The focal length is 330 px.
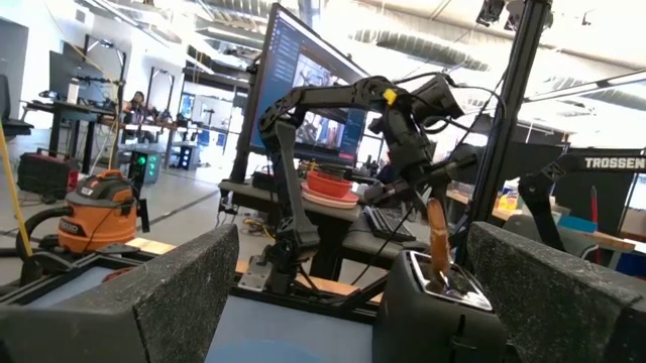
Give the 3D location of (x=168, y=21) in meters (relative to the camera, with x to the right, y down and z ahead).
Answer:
(-2.218, -2.299, 4.560)

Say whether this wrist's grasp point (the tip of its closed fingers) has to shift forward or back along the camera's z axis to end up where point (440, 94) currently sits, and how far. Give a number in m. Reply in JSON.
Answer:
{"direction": "forward", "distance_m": 0.397}

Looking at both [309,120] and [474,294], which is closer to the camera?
[474,294]

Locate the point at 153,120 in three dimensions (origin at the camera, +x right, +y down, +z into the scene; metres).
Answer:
(-2.397, -0.898, 4.538)

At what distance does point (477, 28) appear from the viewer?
12.877 ft

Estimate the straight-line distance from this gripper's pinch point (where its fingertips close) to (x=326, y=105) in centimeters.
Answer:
54.7

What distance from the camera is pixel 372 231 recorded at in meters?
1.125

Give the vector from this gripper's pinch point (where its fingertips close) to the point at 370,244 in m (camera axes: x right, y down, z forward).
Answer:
(0.131, 0.167, 0.909)

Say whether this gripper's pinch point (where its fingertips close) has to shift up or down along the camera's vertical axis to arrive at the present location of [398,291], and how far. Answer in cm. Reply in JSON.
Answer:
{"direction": "down", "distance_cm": 14.4}

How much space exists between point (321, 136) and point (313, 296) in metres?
0.655

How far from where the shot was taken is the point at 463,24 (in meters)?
3.877

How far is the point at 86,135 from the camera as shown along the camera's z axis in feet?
11.992

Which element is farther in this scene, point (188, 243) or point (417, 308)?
point (417, 308)

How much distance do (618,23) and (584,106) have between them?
153.0 centimetres

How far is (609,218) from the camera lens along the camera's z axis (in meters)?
2.318

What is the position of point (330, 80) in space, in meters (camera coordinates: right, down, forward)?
(0.018, -0.367, 1.146)

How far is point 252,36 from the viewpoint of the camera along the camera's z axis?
4711 millimetres

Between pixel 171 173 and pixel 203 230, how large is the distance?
7.930 ft

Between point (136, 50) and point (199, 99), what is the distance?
3.358 ft

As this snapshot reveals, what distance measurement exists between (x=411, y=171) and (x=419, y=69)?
456.4 centimetres

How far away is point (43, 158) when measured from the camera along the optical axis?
10.337 ft

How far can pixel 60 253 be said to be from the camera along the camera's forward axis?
6.951 ft

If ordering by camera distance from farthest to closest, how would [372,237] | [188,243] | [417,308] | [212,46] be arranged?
1. [212,46]
2. [372,237]
3. [417,308]
4. [188,243]

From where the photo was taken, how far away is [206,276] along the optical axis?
84 millimetres

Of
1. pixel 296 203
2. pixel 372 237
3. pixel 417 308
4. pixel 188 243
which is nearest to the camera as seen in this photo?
pixel 188 243

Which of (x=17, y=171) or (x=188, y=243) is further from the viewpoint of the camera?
(x=17, y=171)

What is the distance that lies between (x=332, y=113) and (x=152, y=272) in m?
1.195
